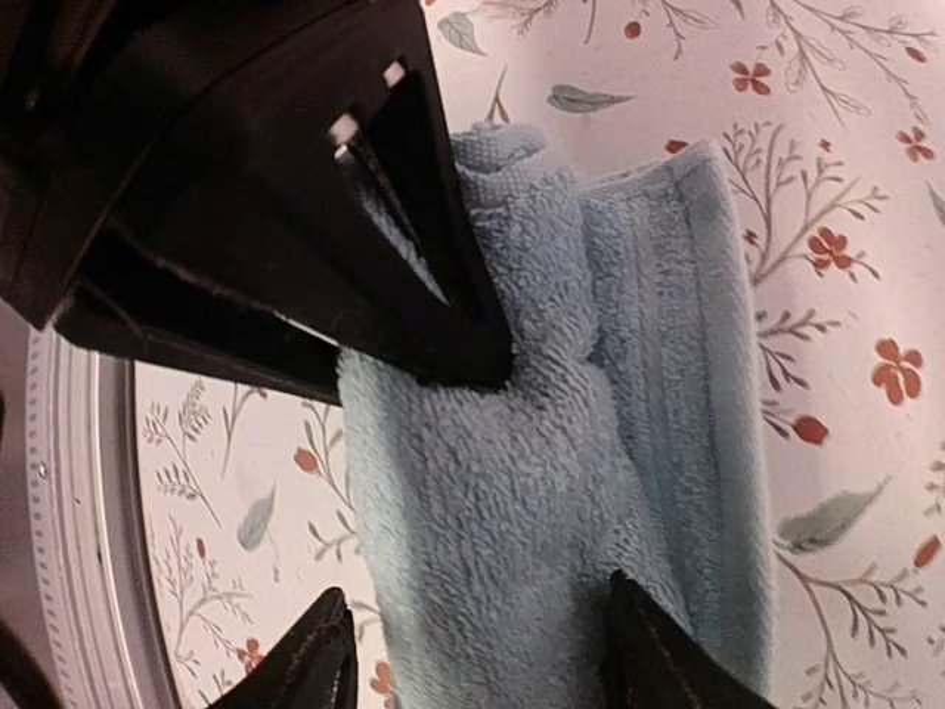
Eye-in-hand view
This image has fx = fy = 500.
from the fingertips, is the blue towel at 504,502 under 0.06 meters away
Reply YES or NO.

YES

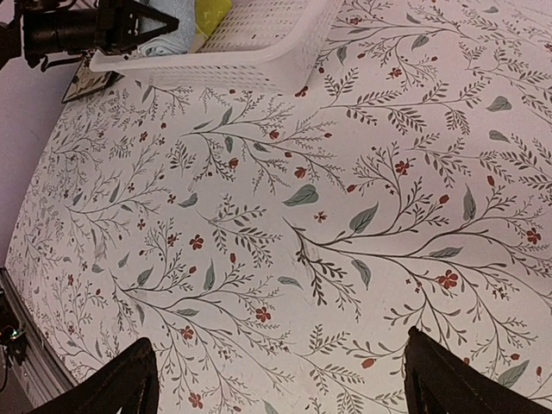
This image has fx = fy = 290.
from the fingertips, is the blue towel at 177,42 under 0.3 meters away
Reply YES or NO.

NO

